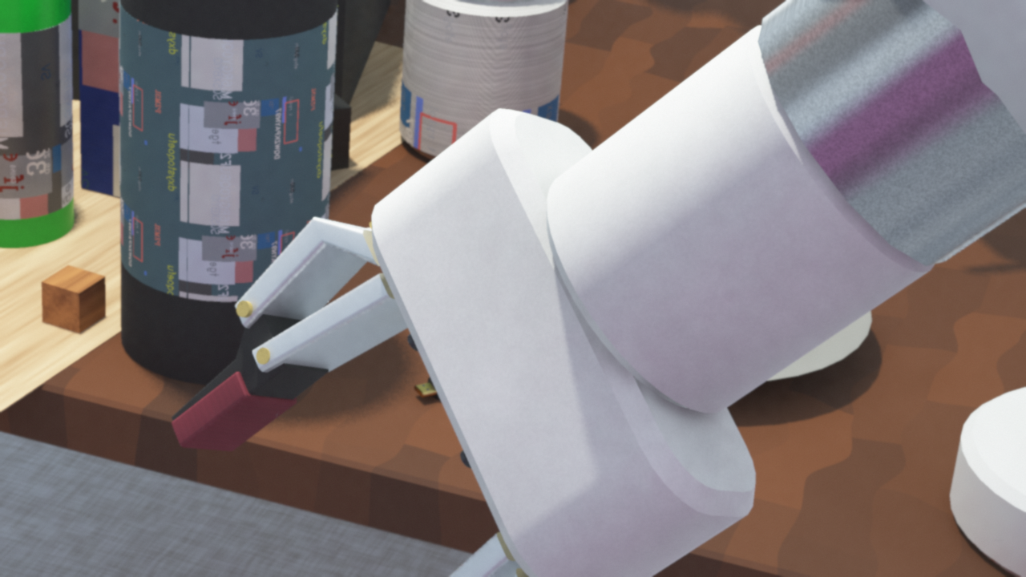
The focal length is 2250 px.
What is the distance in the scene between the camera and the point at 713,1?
4.691 feet

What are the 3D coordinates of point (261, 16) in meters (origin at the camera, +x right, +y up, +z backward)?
(-0.098, 0.106, -0.876)

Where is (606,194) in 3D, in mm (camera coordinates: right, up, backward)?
(22, 22, -522)

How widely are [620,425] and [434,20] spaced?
2.087ft

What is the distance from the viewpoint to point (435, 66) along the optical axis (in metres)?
1.142

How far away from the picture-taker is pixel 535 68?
3.755 ft

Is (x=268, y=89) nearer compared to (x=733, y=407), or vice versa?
(x=268, y=89)

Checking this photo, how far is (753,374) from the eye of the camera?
530 millimetres

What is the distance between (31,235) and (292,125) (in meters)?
0.199

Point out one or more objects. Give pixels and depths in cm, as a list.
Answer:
- block [74, 299]: 97.2 cm

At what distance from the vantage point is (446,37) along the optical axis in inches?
44.56

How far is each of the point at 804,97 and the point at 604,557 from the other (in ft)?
0.392

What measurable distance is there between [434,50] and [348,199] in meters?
0.089

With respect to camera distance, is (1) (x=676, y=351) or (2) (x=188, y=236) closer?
(1) (x=676, y=351)

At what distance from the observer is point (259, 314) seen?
606mm

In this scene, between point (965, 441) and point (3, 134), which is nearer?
point (965, 441)

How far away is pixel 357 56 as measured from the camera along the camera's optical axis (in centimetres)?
124.5

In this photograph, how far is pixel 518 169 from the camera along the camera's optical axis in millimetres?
549
